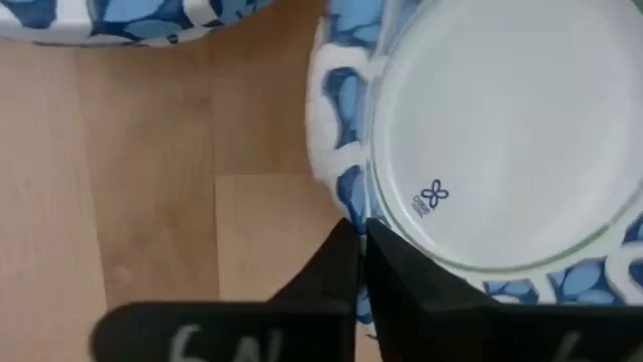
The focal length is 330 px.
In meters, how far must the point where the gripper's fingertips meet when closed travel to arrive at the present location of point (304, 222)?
0.036

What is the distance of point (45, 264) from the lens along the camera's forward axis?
0.132 m

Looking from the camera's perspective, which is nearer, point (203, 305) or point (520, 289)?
point (203, 305)

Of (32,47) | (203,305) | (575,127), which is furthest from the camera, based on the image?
(575,127)

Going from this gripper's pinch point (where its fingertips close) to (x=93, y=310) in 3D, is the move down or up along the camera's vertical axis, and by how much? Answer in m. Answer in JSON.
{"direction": "down", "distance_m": 0.037}

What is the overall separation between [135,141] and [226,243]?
5.4 centimetres

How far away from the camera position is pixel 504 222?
0.463ft

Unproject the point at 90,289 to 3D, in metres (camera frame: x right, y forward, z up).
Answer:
(-0.098, 0.137, -0.045)

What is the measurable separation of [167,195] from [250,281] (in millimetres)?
51

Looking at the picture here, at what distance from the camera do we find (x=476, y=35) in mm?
121

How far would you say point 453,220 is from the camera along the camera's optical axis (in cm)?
13.7

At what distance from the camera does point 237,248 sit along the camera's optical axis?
0.140 meters

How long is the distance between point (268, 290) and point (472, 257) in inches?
3.53

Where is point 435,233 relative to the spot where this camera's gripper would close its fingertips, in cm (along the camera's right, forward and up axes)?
(3.6, 2.5, -0.3)

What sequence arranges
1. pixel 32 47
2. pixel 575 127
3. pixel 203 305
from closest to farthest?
pixel 203 305
pixel 32 47
pixel 575 127

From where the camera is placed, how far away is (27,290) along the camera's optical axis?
0.441ft

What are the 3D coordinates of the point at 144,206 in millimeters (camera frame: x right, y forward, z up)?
(-72, 131, -10)

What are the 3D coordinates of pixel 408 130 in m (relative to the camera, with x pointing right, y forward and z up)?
(0.033, 0.127, 0.020)

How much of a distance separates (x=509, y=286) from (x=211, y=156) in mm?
134

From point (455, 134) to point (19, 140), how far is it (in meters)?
0.166

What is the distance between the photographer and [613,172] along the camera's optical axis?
0.452ft

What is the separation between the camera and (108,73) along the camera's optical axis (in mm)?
117

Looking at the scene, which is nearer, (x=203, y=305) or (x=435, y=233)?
(x=203, y=305)

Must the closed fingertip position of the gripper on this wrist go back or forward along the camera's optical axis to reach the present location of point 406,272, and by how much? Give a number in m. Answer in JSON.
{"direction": "back", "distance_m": 0.041}

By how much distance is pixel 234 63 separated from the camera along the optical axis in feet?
0.398

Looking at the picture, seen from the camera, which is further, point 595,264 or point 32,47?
point 595,264

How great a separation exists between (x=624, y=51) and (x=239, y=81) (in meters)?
0.151
